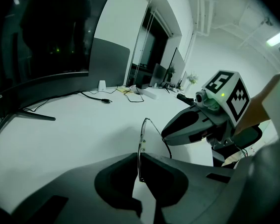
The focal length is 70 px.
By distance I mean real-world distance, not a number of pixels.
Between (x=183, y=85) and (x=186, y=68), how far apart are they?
0.991 m

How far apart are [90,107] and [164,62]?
1593 millimetres

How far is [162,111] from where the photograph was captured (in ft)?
1.238

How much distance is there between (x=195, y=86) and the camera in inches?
85.36

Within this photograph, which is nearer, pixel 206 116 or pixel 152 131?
pixel 206 116

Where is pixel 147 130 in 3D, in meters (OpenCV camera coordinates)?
(0.023, 0.059, 0.234)

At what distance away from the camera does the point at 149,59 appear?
126.7cm

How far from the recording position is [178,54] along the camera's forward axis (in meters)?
0.667

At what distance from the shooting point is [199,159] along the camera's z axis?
17.4 centimetres

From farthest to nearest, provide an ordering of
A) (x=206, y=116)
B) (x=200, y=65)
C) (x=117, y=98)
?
(x=200, y=65)
(x=117, y=98)
(x=206, y=116)

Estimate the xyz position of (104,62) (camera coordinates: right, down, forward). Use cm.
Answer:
(-17.5, -24.8, 31.6)

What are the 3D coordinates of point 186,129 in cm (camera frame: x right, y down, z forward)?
(8.6, 3.2, 12.4)

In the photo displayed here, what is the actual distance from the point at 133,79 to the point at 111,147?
3.516ft

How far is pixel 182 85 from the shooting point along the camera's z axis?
1.812 m

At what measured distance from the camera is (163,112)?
365 mm

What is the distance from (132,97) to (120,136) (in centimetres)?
27.4

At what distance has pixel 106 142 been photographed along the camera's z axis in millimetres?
161

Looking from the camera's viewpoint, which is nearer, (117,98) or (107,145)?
(107,145)

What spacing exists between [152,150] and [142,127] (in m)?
0.082

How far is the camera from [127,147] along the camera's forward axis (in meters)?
0.166

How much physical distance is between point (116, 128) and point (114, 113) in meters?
0.073

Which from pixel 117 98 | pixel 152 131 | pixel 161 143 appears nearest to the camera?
pixel 161 143

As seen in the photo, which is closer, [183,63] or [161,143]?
[161,143]
